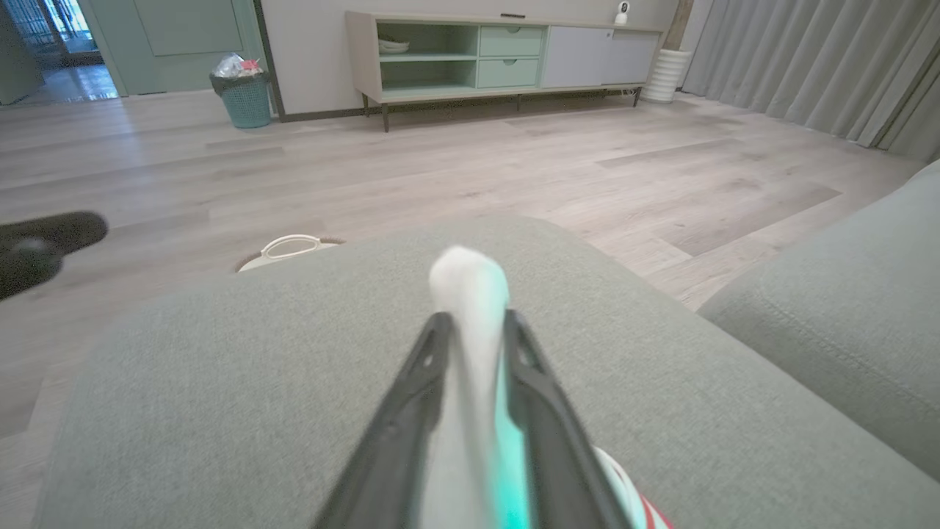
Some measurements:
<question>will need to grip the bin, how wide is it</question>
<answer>It measures about 21 cm.</answer>
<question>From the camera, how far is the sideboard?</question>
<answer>195 cm.</answer>
